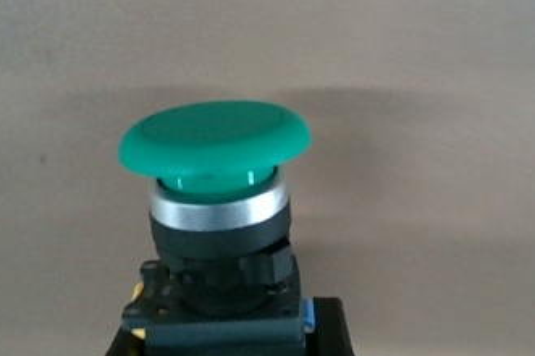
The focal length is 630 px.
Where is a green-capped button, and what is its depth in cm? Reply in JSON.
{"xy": [206, 149], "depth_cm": 12.9}
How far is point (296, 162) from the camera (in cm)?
18.4
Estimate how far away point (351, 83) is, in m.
0.177
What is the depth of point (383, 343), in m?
0.197
